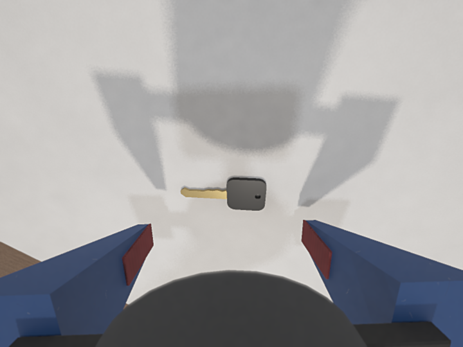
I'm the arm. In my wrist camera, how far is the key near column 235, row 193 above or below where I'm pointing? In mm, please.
19 mm up.

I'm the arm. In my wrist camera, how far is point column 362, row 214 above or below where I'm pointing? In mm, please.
5 mm up.

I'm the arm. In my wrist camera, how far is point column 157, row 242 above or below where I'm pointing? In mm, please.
39 mm down.

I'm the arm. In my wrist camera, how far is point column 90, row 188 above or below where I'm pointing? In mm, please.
18 mm up.

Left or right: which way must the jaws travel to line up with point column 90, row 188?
Left.

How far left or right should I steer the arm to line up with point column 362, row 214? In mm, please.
91 mm right.

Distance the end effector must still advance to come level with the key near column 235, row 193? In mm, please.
15 mm.

